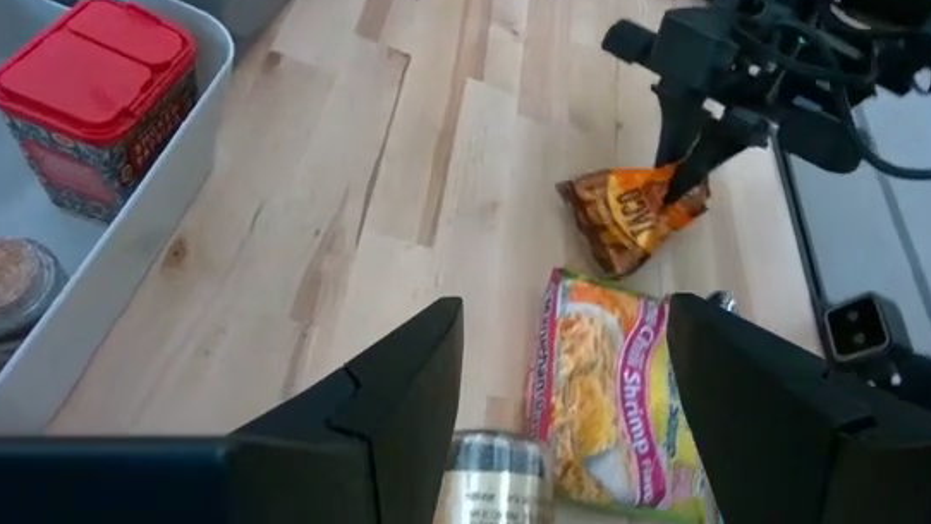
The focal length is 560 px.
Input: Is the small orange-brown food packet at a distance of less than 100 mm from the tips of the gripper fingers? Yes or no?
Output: No
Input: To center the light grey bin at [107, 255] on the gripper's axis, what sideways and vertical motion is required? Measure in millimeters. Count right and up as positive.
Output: -158, -24
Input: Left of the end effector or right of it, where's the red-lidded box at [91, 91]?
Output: left
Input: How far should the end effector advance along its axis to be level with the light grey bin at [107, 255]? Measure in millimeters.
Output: 84
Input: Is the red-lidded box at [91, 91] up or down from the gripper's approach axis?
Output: up
